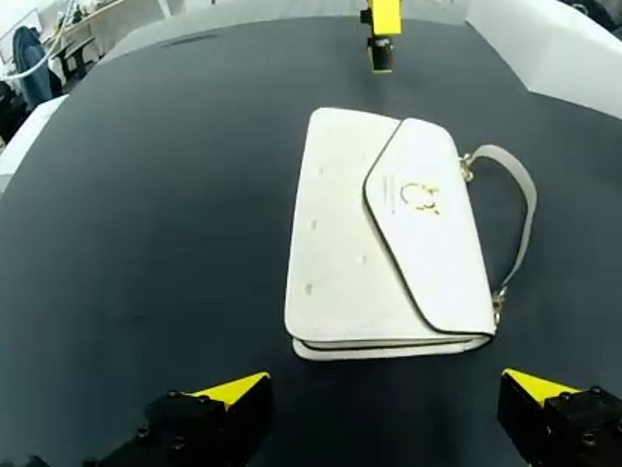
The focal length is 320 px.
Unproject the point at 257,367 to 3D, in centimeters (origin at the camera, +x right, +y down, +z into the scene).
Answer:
(-4.2, 9.4, 21.2)

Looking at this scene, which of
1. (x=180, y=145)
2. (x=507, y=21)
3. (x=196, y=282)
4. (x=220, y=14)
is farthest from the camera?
(x=220, y=14)

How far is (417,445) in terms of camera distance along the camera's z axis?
0.171m

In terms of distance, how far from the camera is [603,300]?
0.674 feet

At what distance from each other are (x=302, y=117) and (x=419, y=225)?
22.8 centimetres

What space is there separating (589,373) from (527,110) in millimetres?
382

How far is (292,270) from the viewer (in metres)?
0.188

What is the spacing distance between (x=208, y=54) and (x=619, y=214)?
70.9 centimetres

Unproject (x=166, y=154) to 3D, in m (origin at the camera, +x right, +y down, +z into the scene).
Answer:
(-0.178, -0.095, 0.349)

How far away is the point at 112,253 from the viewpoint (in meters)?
0.279

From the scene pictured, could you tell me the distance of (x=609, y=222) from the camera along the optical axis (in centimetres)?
25.4

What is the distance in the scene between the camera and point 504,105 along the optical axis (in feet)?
1.228

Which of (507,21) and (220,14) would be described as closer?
(507,21)

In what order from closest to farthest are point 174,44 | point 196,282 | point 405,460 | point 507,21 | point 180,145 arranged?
1. point 405,460
2. point 196,282
3. point 180,145
4. point 507,21
5. point 174,44

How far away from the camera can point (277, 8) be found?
2.131 ft

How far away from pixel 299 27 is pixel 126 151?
40.9cm

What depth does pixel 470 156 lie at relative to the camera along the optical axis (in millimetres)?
309

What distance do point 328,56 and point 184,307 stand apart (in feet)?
1.383

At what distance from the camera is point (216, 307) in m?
0.240

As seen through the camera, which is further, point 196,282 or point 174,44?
point 174,44

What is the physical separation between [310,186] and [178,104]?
31.9cm

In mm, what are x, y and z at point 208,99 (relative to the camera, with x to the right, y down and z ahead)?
(-153, -188, 408)

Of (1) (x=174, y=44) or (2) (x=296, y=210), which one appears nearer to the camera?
(2) (x=296, y=210)
